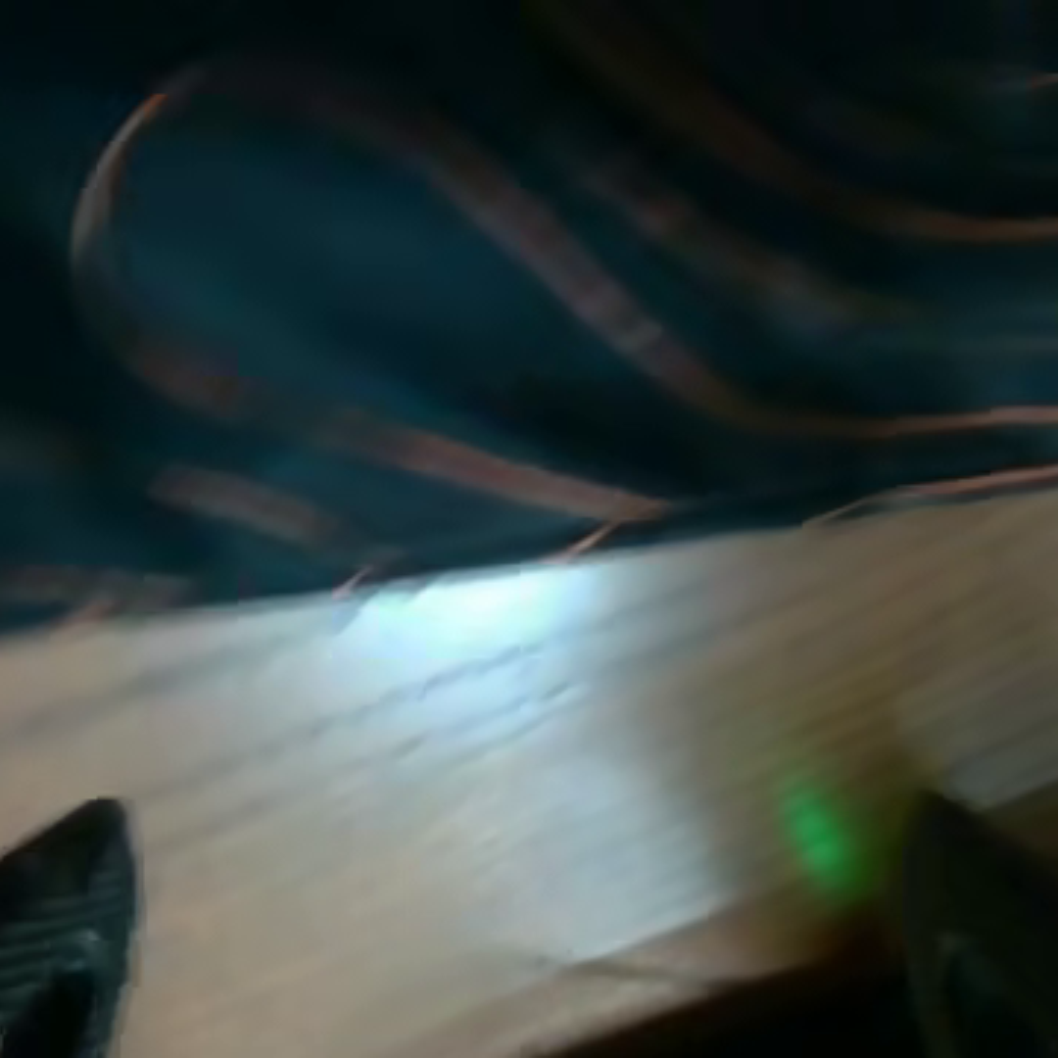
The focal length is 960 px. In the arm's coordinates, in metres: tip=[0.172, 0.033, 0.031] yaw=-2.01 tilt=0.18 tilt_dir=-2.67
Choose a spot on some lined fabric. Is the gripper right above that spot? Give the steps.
Lined fabric: at (139, 307)
Where the gripper would land: (464, 596)
Offset right in the picture: about -0.036 m
Offset up in the picture: about 0.045 m
Picture right, in the arm's axes = (cos(yaw), sin(yaw)) = (cos(-2.01), sin(-2.01)) = (-0.425, -0.905)
Picture up, in the arm's axes = (-sin(yaw), cos(yaw)) = (0.905, -0.425)
Move = offset right * picture right + offset up * picture up = -0.036 * (-0.425, -0.905) + 0.045 * (0.905, -0.425) = (0.056, 0.013) m
New position = tip + move = (0.172, 0.033) + (0.056, 0.013) = (0.228, 0.046) m
Length of the move = sqrt(0.056^2 + 0.013^2) = 0.057 m
Lined up (within 0.02 m)? 0.057 >= 0.02, so no
